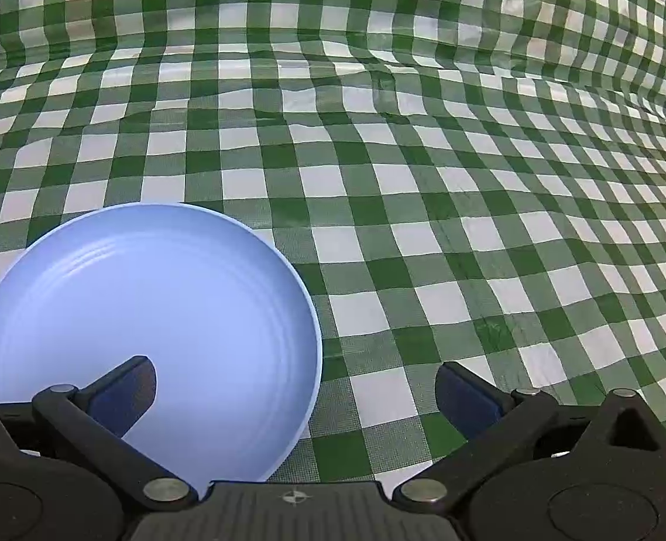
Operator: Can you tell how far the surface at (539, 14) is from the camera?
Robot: 500 millimeters
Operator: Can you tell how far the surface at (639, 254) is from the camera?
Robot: 375 millimeters
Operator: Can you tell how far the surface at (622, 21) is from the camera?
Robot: 524 millimeters
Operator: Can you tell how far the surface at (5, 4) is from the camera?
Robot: 332 millimeters
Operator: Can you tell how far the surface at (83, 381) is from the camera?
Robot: 210 millimeters
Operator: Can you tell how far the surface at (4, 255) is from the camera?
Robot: 252 millimeters
